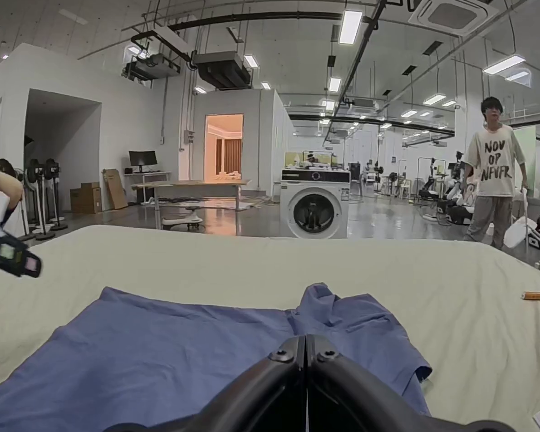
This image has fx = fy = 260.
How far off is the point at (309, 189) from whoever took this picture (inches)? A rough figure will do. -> The depth is 84 inches.
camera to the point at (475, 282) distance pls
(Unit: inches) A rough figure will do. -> It's about 21 inches away.
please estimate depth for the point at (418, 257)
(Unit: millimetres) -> Around 778 millimetres.
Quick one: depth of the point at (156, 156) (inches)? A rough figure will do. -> Roughly 263 inches from the viewpoint.
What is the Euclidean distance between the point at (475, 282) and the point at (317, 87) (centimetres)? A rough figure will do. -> Around 943 centimetres, point to point.
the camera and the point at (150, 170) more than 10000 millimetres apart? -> No.
